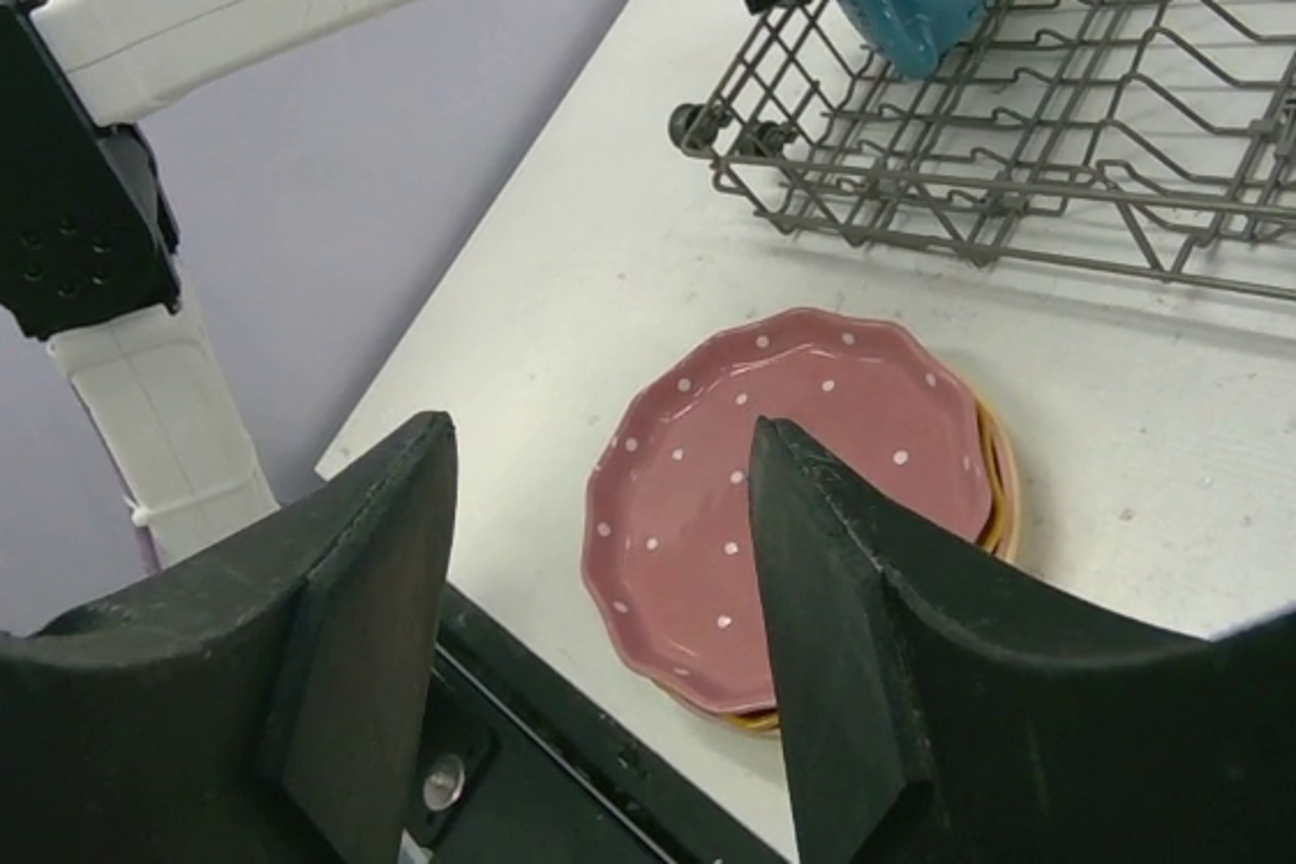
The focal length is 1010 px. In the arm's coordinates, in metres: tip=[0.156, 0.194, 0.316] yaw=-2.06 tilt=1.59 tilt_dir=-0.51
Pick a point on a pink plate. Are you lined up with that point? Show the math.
Pink plate: at (818, 368)
Going straight down, the gripper lands at: (1189, 853)
Error right in the picture ≈ -0.084 m
Error up in the picture ≈ 0.224 m
Picture right, in the arm's axes = (cos(yaw), sin(yaw)) = (cos(-2.06), sin(-2.06)) = (-0.470, -0.883)
Picture up, in the arm's axes = (-sin(yaw), cos(yaw)) = (0.883, -0.470)
Move = error right × picture right + error up × picture up = -0.084 × (-0.470, -0.883) + 0.224 × (0.883, -0.470) = (0.237, -0.031) m
New position = tip + move = (0.156, 0.194) + (0.237, -0.031) = (0.393, 0.163) m
Length of the move = √(0.237² + (-0.031)²) = 0.239 m
Lined up (within 0.02 m)? 0.239 ≥ 0.02, so no
